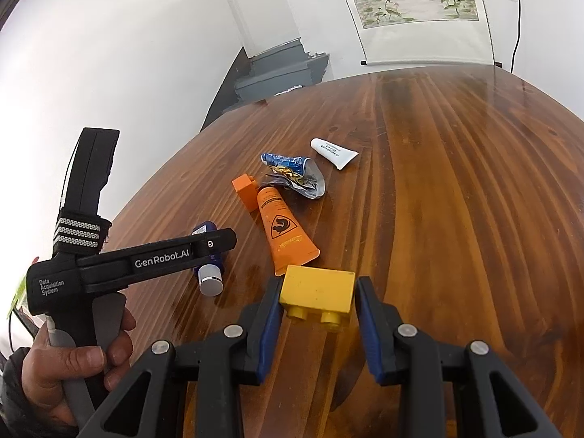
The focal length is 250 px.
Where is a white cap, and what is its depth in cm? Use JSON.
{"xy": [210, 277], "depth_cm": 18.2}
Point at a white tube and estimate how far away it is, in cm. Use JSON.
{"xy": [334, 152], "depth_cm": 28.4}
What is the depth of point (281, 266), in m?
0.189
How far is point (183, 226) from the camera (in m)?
0.303
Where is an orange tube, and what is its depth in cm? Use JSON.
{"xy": [291, 246], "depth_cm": 19.5}
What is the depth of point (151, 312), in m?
0.202
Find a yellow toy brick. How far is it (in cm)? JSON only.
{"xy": [313, 293], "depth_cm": 10.5}
